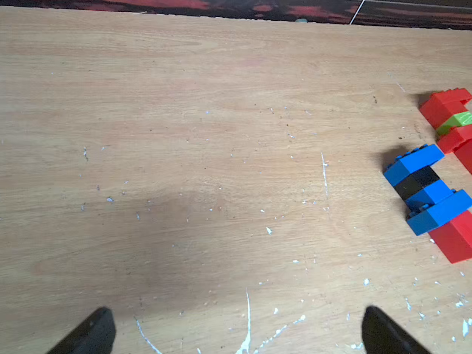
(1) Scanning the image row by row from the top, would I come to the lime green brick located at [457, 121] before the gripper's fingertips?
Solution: yes
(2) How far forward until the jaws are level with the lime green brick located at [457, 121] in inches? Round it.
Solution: 11
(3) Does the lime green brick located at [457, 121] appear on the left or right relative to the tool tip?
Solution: right
